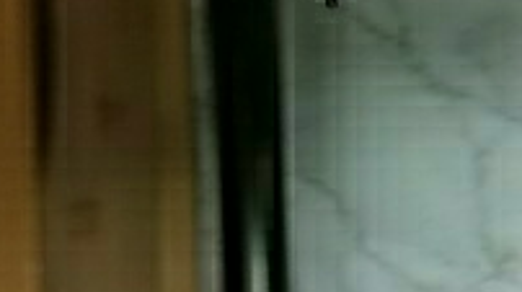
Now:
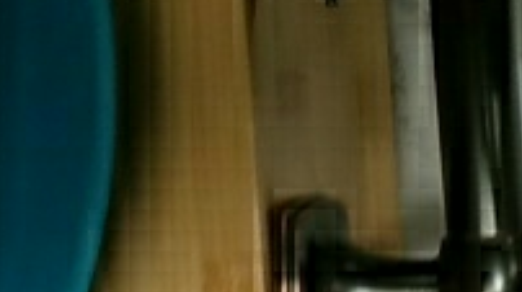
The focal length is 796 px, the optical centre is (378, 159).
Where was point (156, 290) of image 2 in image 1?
out of view
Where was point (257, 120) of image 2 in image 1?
[53, 255]
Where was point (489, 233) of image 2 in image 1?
out of view
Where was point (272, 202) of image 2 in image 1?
out of view
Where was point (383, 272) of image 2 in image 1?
out of view
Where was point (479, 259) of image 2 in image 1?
out of view
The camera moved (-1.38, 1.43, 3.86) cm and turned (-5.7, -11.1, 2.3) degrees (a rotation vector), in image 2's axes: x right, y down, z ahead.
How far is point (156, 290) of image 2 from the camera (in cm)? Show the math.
Same point in image 1: out of view, so can't triangulate
Depth ≈ 17.6 cm
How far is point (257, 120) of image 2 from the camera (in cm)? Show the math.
Same point in image 1: (53, 255)
Lens distortion: small
Without the rotation = (53, 255) rotated by (5.7, 11.1, -2.3) degrees = (226, 181)
Disparity in y = 181 − 120 = 61 px
Pixels from centre = 181 − 159 = 22 px
Depth = (focal length × move down − pixels from centre × move ahead) / disparity = (796 × 1.43 − 22 × 3.86) / 61 = (1138.28 − 84.92) / 61 = 1053.36 / 61 = 17.3 cm
